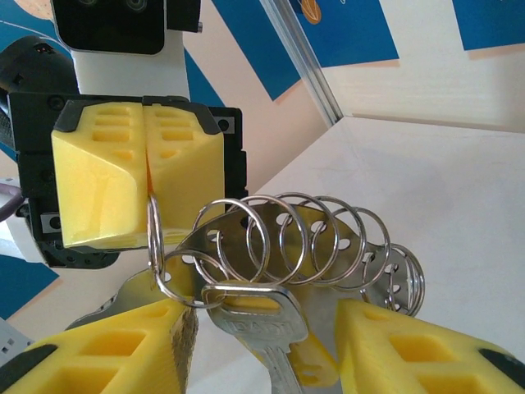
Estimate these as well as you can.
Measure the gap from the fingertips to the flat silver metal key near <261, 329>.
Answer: About 0.007 m.
